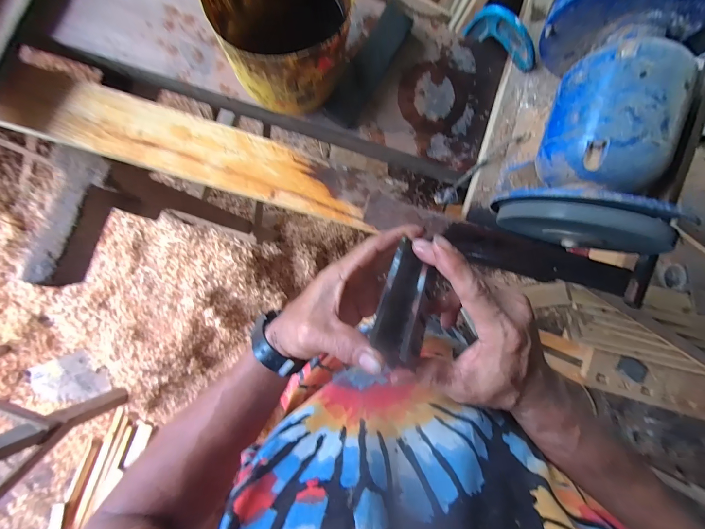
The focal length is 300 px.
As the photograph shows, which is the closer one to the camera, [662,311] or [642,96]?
[642,96]

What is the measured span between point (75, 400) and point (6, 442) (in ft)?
1.37

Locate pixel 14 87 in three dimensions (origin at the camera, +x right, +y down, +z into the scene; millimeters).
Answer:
(-496, -260, 445)

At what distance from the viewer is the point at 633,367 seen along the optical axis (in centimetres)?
102.3

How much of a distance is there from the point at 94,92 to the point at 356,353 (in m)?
0.59

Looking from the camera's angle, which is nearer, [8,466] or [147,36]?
[147,36]

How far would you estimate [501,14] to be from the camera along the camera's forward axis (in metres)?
0.47

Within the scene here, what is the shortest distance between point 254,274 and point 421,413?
950 mm

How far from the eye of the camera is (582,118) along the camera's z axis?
0.37 m

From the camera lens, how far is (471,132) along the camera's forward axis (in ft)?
1.73

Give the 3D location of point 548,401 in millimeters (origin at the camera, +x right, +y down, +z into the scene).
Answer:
(167, 117, 259)

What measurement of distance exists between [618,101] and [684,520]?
413 mm

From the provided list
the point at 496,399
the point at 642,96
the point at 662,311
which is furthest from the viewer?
the point at 662,311

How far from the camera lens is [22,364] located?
116.9 centimetres

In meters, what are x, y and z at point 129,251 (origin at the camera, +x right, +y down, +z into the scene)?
(-0.808, -0.048, 1.098)

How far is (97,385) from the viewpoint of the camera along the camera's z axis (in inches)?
47.79

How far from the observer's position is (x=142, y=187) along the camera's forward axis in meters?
0.60

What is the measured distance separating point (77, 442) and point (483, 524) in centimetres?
167.4

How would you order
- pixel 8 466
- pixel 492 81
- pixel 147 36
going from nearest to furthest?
1. pixel 147 36
2. pixel 492 81
3. pixel 8 466

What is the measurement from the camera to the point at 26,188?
105.4 cm

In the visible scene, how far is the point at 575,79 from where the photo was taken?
382 mm

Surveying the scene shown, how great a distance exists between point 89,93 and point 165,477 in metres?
0.56

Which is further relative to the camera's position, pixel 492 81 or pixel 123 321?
pixel 123 321
